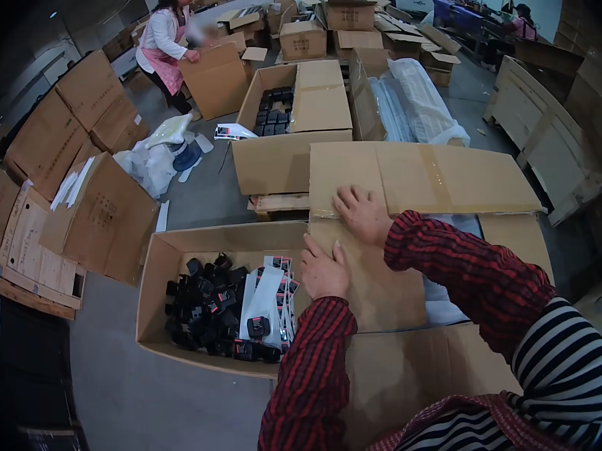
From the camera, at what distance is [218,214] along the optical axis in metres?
1.096

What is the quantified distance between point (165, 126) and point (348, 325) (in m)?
1.392

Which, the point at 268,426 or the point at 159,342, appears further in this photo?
the point at 159,342

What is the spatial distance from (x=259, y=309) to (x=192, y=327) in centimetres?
31.6

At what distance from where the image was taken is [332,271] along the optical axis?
0.419 metres

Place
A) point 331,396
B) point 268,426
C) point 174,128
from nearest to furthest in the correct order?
1. point 268,426
2. point 331,396
3. point 174,128

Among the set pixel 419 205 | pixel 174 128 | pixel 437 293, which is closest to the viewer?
pixel 437 293

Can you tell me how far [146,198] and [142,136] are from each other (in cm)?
99.3

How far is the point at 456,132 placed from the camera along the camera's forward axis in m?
0.656

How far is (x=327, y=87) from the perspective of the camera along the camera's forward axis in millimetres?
915

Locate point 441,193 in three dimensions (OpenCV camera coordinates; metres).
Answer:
(0.330, -0.076, 0.470)

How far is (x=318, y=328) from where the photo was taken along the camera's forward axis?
13.12 inches

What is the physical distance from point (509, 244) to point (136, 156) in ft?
6.003

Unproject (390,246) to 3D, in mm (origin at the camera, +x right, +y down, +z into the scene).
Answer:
(146, 34, 355)

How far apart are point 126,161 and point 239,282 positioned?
109.2cm

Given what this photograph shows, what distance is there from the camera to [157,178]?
50.25 inches

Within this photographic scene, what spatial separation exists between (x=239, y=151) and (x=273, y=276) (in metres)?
0.512

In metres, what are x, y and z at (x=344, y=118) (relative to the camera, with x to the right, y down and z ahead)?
(0.162, -0.408, 0.797)

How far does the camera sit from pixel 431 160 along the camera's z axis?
51.9 cm

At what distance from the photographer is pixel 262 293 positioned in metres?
0.860

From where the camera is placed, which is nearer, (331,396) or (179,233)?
(331,396)

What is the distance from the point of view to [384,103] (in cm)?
106.3

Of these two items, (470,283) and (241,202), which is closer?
(470,283)
